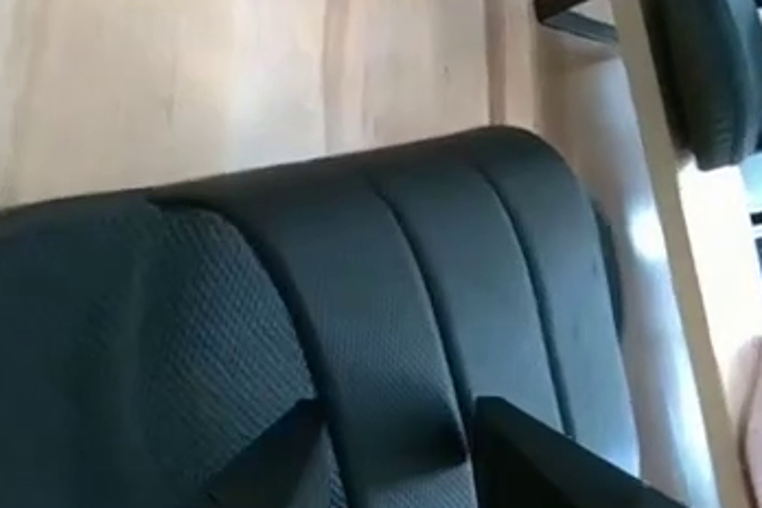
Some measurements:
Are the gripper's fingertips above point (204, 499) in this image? yes
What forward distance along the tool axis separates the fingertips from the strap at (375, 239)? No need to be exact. 1 centimeter
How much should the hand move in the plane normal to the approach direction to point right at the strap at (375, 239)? left by 0.6 cm and up by 2.7 cm
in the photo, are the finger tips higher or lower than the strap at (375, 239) lower
